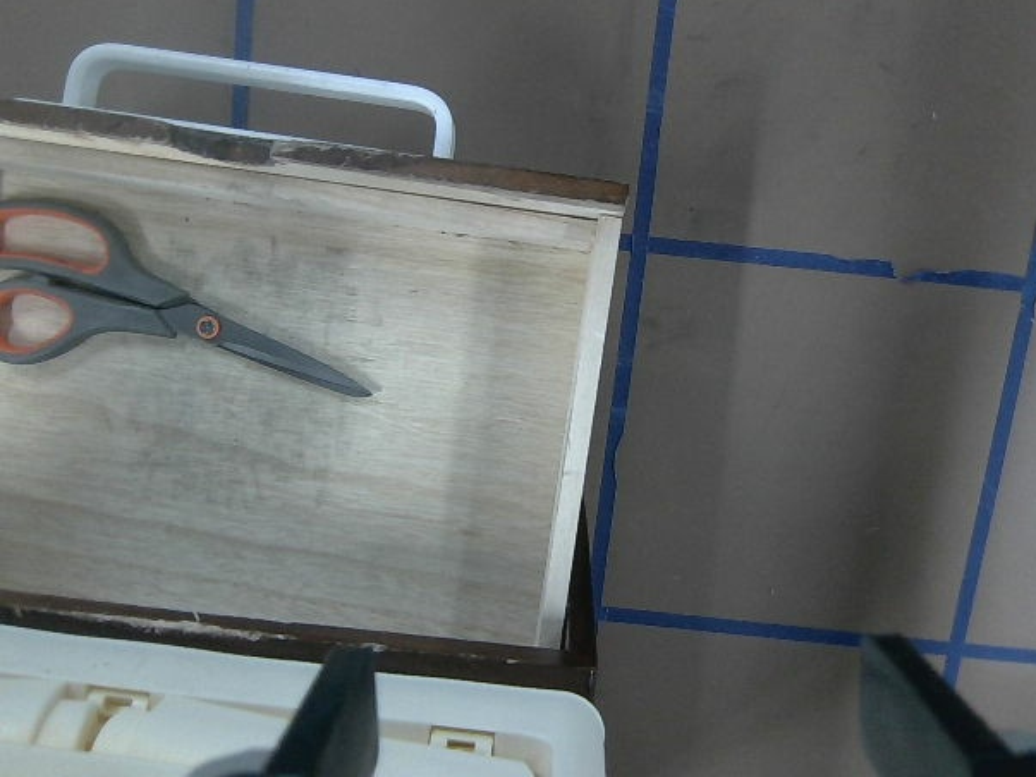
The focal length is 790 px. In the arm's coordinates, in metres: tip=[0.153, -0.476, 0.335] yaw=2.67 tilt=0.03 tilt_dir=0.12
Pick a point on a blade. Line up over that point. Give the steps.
Blade: pixel (196, 322)
Spot straight below the gripper: (594, 456)
Gap right in the image ≈ -0.187 m
Gap up in the image ≈ 0.058 m
Image right, in the arm's axes = (cos(yaw), sin(yaw)) = (cos(2.67), sin(2.67)) = (-0.891, 0.454)
Image up, in the arm's axes = (-sin(yaw), cos(yaw)) = (-0.454, -0.891)
Move = gap right * image right + gap up * image up = -0.187 * (-0.891, 0.454) + 0.058 * (-0.454, -0.891) = (0.140, -0.137) m
New position = tip + move = (0.153, -0.476) + (0.140, -0.137) = (0.293, -0.613) m
Length of the move = sqrt(0.140^2 + (-0.137)^2) = 0.196 m
Already lined up (within 0.02 m)? 0.196 >= 0.02, so no
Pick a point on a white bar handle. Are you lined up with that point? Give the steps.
White bar handle: pixel (100, 59)
Spot straight below the gripper: (594, 456)
Gap right in the image ≈ -0.210 m
Gap up in the image ≈ 0.174 m
Image right, in the arm's axes = (cos(yaw), sin(yaw)) = (cos(2.67), sin(2.67)) = (-0.891, 0.454)
Image up, in the arm's axes = (-sin(yaw), cos(yaw)) = (-0.454, -0.891)
Move = gap right * image right + gap up * image up = -0.210 * (-0.891, 0.454) + 0.174 * (-0.454, -0.891) = (0.108, -0.250) m
New position = tip + move = (0.153, -0.476) + (0.108, -0.250) = (0.261, -0.726) m
Length of the move = sqrt(0.108^2 + (-0.250)^2) = 0.272 m
Lined up (within 0.02 m)? 0.272 >= 0.02, so no
